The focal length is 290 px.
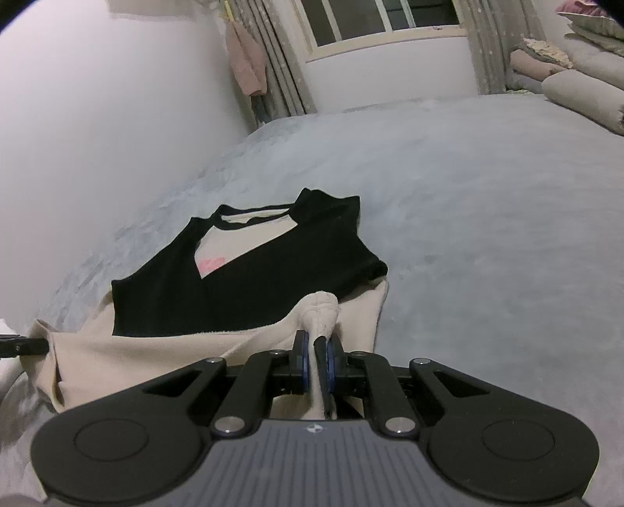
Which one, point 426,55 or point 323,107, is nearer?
point 426,55

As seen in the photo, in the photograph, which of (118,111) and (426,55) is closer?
(118,111)

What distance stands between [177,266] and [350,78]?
2394mm

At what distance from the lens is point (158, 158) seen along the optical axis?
58.02 inches

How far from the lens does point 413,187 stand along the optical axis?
0.36 metres

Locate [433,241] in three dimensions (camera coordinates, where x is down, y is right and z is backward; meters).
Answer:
(-0.027, 0.112, -0.254)

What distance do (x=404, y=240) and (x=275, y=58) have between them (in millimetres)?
2409

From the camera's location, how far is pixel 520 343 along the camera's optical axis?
0.14 metres

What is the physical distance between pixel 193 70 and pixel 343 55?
122.1 centimetres

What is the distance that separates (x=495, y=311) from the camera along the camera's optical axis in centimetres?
17.0

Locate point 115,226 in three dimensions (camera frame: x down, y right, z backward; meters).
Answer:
(-0.232, -1.007, -1.220)

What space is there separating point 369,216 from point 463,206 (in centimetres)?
11.0

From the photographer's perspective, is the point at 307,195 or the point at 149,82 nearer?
the point at 307,195

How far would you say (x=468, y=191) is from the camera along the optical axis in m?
0.31

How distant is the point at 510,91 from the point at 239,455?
8.326ft

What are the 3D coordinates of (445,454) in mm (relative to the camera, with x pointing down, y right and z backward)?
(36, 26, -44)

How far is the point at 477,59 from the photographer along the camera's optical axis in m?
1.54

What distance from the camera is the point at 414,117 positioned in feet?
2.50

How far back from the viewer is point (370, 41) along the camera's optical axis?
5.978ft

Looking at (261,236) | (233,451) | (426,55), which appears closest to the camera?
(233,451)

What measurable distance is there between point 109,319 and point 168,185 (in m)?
1.51

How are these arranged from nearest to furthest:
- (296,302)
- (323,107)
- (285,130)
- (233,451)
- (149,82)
1. (233,451)
2. (296,302)
3. (285,130)
4. (149,82)
5. (323,107)

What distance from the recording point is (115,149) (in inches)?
46.20
